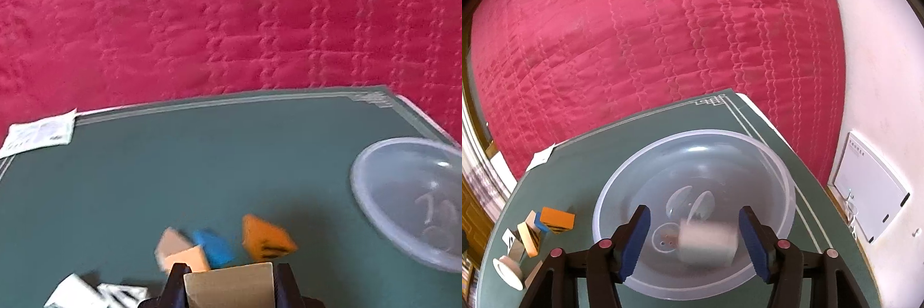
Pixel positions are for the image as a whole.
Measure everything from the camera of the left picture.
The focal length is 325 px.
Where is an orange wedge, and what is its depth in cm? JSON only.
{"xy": [266, 241], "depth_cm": 27.4}
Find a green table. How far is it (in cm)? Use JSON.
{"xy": [126, 197], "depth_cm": 36.5}
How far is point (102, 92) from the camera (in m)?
0.556
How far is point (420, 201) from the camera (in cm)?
34.2
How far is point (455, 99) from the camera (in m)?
0.661
